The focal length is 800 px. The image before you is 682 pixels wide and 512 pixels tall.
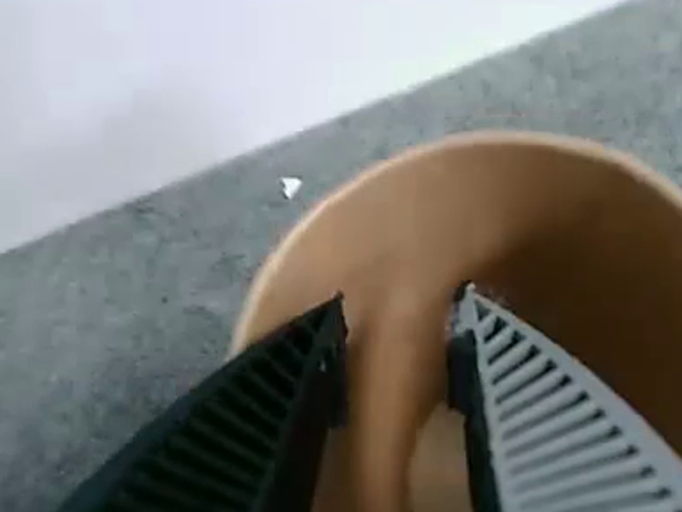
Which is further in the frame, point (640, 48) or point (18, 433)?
point (640, 48)

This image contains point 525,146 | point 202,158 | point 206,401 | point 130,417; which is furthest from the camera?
point 202,158

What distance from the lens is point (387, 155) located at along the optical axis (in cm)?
37.5

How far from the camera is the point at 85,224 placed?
15.68 inches

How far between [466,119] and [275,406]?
0.286 m

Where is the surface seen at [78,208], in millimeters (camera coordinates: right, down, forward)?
(-130, -24, 406)

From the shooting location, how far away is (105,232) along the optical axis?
15.37 inches

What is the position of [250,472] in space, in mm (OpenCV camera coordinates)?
(-11, 26, 99)

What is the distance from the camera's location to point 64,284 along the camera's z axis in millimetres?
379

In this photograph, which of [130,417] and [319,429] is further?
[130,417]

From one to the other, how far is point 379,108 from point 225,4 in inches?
3.65

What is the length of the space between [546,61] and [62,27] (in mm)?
222

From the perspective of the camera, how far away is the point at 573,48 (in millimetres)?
384

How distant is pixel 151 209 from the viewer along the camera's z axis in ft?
1.287

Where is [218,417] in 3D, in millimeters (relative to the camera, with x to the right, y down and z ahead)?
(-16, 21, 106)

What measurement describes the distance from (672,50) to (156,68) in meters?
0.240

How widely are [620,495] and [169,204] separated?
329mm

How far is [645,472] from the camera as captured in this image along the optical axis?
0.089 meters

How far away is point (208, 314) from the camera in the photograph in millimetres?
348

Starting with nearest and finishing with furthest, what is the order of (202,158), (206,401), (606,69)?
(206,401) < (606,69) < (202,158)

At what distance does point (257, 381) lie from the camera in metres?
0.113

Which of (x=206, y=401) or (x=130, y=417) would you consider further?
(x=130, y=417)

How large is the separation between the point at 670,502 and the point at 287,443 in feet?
0.148
